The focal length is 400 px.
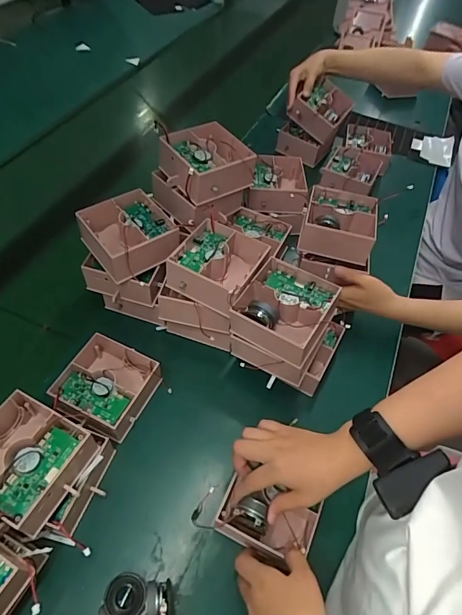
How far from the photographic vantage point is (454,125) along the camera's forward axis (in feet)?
4.17

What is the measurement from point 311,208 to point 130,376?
1.139 ft

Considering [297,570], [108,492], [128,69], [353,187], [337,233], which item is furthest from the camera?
[128,69]

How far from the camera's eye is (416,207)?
78.0 centimetres

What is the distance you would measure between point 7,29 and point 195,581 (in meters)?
1.47

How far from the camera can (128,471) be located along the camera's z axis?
0.48 meters

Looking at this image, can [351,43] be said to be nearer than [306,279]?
No

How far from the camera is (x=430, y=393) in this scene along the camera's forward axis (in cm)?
37.1

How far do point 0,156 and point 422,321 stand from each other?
1293 mm

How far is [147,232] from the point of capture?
52.8 cm

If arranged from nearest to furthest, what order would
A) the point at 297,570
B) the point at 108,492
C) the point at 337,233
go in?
1. the point at 297,570
2. the point at 108,492
3. the point at 337,233

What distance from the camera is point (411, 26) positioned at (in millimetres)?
1914

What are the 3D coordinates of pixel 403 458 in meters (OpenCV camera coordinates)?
(0.160, 0.141, 0.369)

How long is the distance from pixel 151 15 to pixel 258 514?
5.455 feet

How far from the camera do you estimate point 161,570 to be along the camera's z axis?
1.390 feet

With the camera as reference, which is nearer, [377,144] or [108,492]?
[108,492]

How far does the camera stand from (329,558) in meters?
0.44

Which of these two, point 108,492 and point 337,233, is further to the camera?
point 337,233

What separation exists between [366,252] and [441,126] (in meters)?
0.78

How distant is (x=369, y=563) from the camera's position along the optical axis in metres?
0.34

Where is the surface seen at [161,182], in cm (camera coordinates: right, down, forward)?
(-10.1, -18.1, 57.3)

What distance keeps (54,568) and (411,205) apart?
80.1cm

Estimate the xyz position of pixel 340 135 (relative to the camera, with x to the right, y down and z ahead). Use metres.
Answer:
(0.257, -0.404, 0.930)
